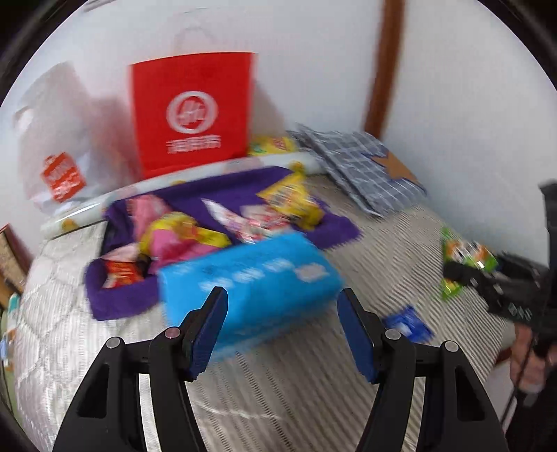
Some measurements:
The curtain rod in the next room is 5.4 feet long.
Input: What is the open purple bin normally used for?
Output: Storing or holding things
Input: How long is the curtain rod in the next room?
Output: The curtain rod is 5.4 feet long.
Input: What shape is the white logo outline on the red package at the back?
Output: A circle
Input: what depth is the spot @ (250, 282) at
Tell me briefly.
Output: 6.9 inches, roughly.
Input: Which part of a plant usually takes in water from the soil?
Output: The roots
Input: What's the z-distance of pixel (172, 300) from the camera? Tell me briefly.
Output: It's 6.0 inches away.
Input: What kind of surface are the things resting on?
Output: They are on a pale, light-coloured tabletop.
